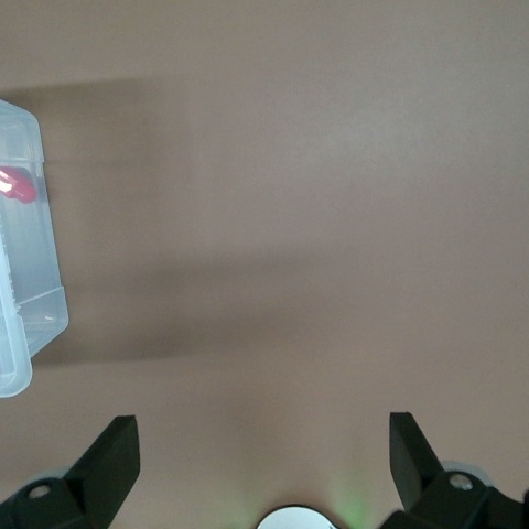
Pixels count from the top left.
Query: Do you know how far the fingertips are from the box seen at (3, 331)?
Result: About 44.8 centimeters from the box seen at (3, 331).
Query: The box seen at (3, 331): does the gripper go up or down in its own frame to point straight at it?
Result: Go down.
